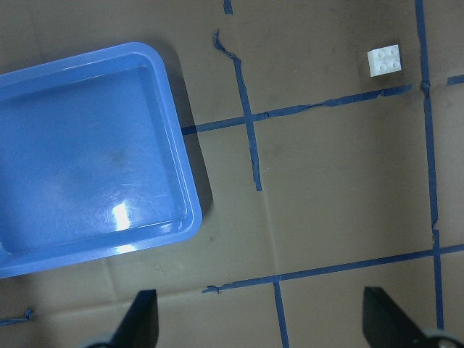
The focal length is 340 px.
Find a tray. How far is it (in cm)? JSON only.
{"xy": [88, 160], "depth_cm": 46.9}
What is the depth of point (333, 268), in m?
0.496
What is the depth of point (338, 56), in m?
0.436
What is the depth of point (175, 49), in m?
0.437
